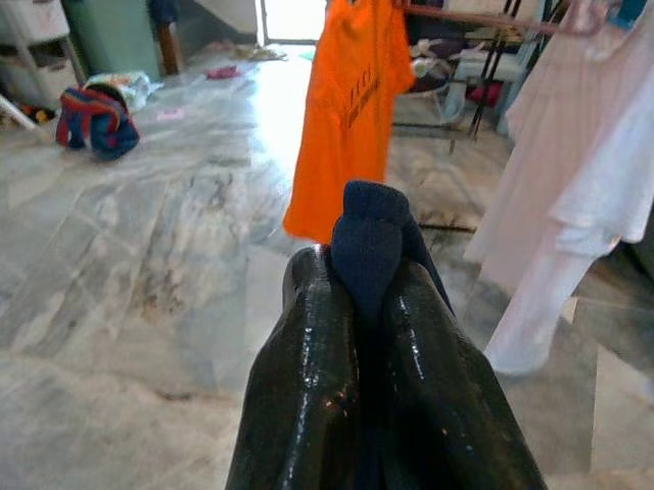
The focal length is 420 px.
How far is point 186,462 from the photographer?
31.22 inches

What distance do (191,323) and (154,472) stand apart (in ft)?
1.140

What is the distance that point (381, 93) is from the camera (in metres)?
0.767

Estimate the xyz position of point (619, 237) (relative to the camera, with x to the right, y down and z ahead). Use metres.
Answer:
(0.419, -0.012, 0.598)

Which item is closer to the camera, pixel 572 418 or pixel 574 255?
pixel 574 255

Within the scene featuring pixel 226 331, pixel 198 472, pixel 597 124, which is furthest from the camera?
pixel 226 331

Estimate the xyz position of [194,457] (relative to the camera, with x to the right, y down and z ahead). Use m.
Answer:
(-0.262, 0.411, 0.800)

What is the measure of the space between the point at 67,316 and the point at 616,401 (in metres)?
1.297

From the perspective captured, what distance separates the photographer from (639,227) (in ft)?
1.821

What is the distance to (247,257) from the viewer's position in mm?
1225

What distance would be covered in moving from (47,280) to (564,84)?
1299mm

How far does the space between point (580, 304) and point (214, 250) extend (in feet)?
3.408

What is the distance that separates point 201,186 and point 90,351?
28.75 inches

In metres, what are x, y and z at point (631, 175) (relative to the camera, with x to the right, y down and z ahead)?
(0.393, -0.092, 0.539)

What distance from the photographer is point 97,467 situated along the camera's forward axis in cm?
78.0

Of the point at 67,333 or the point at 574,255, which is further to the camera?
the point at 67,333

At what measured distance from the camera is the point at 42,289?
110.6 centimetres

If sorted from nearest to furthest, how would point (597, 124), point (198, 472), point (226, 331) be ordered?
point (597, 124) → point (198, 472) → point (226, 331)

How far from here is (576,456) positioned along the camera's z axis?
818 millimetres

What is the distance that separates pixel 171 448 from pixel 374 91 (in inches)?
30.54

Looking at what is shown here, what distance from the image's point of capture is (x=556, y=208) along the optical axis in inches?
24.33

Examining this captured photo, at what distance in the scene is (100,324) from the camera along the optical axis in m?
1.024

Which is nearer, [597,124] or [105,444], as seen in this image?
[597,124]
